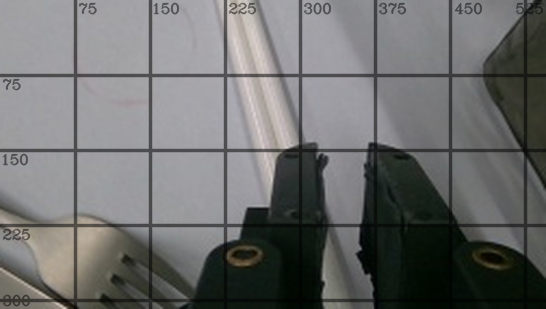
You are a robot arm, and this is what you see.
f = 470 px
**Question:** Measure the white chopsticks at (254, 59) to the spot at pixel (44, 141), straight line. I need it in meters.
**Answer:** The distance from the white chopsticks at (254, 59) to the spot at pixel (44, 141) is 0.067 m.

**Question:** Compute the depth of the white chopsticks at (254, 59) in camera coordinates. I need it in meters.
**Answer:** The camera sees the white chopsticks at (254, 59) at a depth of 0.145 m.

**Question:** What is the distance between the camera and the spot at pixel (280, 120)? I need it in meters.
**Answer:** From the lens, the spot at pixel (280, 120) is about 0.139 m away.

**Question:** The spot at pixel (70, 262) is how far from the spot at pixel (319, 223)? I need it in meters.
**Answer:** The spot at pixel (319, 223) and the spot at pixel (70, 262) are 0.089 m apart.

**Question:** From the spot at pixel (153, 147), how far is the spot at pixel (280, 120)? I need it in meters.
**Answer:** The actual distance between the spot at pixel (153, 147) and the spot at pixel (280, 120) is close to 0.038 m.

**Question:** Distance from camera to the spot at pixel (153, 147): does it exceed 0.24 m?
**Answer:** nope

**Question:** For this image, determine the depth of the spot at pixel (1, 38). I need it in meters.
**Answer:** Measured from the camera, the spot at pixel (1, 38) is 0.152 m away.

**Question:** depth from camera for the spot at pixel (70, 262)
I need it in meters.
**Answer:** The spot at pixel (70, 262) has a depth from the camera of 0.133 m.

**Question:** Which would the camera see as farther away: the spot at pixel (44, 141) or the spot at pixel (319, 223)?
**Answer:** Comparing the spot at pixel (319, 223) and the spot at pixel (44, 141), the more distant object is the spot at pixel (44, 141).

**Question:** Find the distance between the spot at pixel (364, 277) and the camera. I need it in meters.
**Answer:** The camera sees the spot at pixel (364, 277) at a depth of 0.127 m.

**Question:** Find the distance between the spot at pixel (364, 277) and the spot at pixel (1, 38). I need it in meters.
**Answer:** The distance from the spot at pixel (364, 277) to the spot at pixel (1, 38) is 0.134 m.

